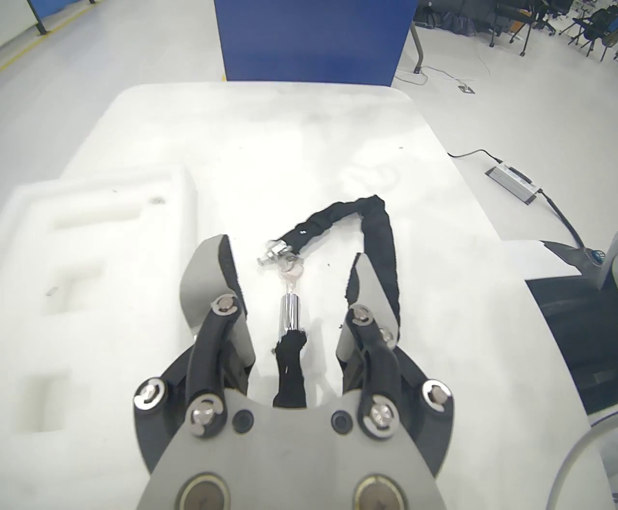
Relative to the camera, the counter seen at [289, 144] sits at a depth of 36.9 cm.
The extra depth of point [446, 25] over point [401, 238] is 242.9 cm.
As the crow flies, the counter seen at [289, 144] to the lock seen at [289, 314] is 29.9 cm.
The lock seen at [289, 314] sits 17.3 cm from the camera.
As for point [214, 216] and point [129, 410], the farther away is point [214, 216].
